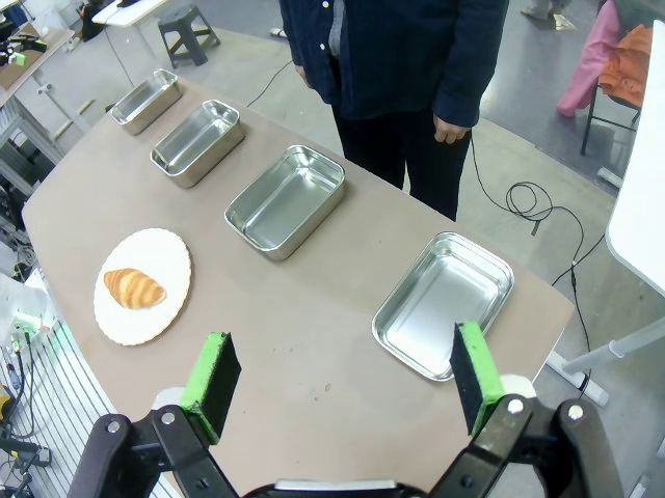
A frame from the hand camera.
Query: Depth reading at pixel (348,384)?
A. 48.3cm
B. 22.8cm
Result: A
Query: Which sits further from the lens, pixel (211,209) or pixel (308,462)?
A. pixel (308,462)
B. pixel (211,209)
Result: B
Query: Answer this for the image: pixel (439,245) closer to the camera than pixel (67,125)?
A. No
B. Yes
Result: B
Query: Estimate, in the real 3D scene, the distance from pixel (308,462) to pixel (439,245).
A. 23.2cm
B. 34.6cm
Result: B
